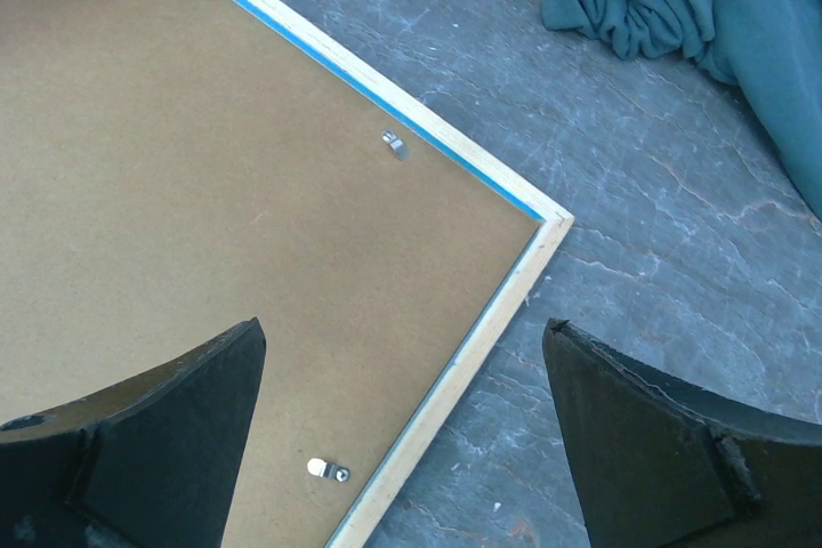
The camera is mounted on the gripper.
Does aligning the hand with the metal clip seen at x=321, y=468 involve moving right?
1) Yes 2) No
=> 2
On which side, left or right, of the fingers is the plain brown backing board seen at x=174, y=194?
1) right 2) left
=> 2
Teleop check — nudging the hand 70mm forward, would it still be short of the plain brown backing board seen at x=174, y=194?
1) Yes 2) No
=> 1
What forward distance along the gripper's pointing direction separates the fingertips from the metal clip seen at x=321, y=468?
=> 5mm
